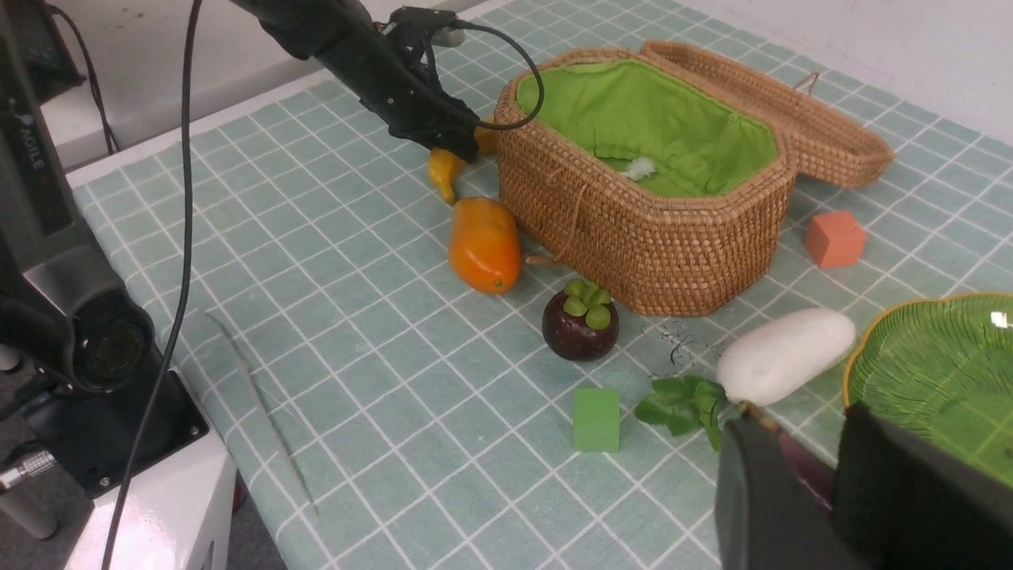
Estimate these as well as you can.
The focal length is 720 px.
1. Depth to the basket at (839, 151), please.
about 65.5 centimeters
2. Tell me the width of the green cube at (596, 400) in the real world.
about 3.4 centimeters
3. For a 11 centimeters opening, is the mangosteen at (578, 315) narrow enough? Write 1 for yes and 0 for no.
1
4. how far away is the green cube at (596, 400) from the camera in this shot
about 53.9 centimeters
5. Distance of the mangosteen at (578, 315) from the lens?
about 57.3 centimeters
